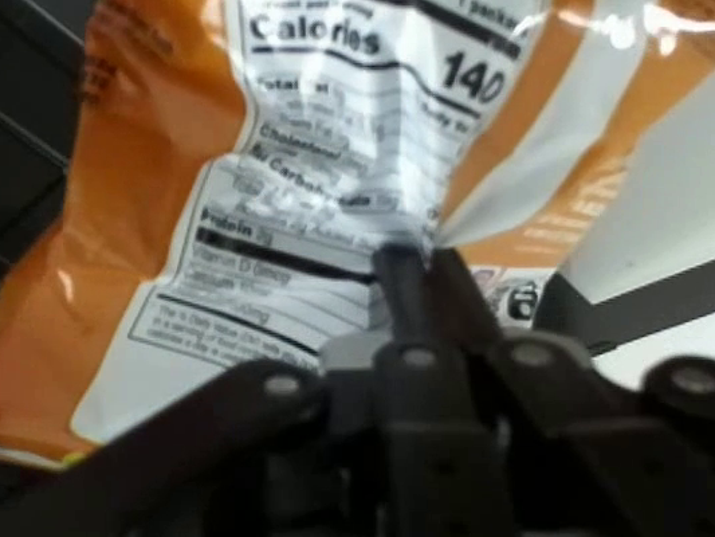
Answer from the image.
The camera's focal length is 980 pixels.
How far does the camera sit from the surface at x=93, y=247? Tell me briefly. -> Seen from the camera, the surface at x=93, y=247 lies at a depth of 0.162 m.
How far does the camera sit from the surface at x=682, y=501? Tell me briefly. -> Seen from the camera, the surface at x=682, y=501 lies at a depth of 0.098 m.
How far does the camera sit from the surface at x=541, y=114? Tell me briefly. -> Seen from the camera, the surface at x=541, y=114 lies at a depth of 0.157 m.
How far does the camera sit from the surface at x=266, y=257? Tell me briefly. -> Seen from the camera, the surface at x=266, y=257 lies at a depth of 0.162 m.
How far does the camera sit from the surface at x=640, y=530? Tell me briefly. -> Seen from the camera, the surface at x=640, y=530 lies at a depth of 0.093 m.
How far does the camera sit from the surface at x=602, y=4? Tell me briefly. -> Seen from the camera, the surface at x=602, y=4 lies at a depth of 0.152 m.
